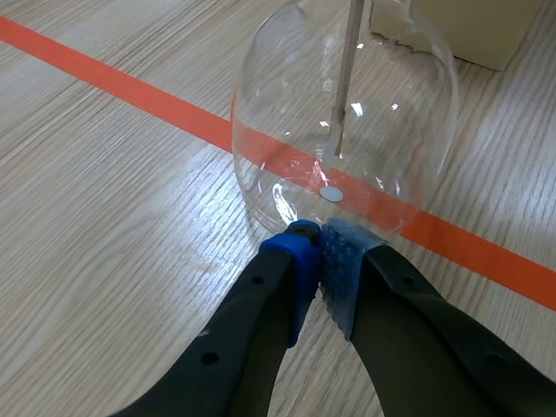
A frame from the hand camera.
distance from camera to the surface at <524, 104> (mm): 247
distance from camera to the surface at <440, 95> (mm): 252
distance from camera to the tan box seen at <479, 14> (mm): 244
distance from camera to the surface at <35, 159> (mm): 229
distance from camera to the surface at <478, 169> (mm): 219
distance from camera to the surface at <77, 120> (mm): 245
